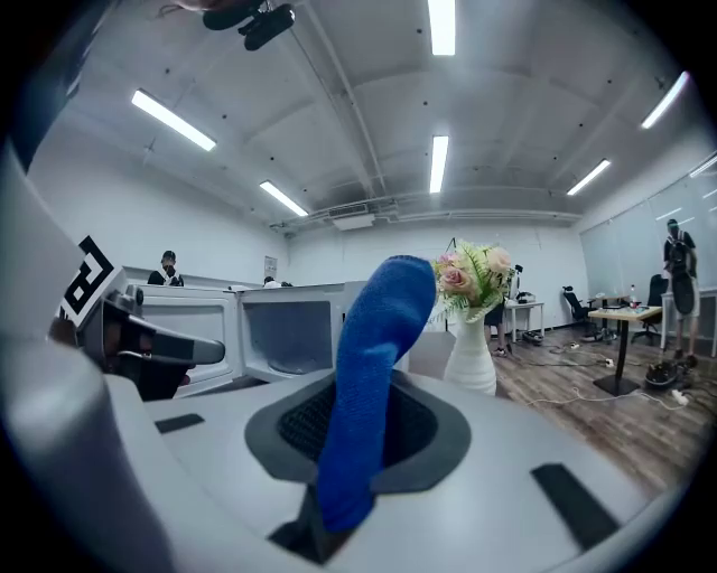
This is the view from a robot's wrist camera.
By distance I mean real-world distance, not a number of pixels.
The vector from pixel column 474, row 148 to pixel column 444, row 196 has a length of 1.23 metres.
The vector from pixel column 387, row 209 to pixel column 225, row 264 has a length of 3.74 metres.
The vector from pixel column 454, row 378 to pixel column 288, row 144 has a length of 3.50 metres.
Checking pixel column 288, row 144 against pixel column 387, row 209, the one with less depth is pixel column 288, row 144.
Of pixel column 474, row 148 and pixel column 444, row 196, the more remote from the camera is pixel column 444, row 196.
The depth at pixel column 373, row 169 is 2.93 metres.
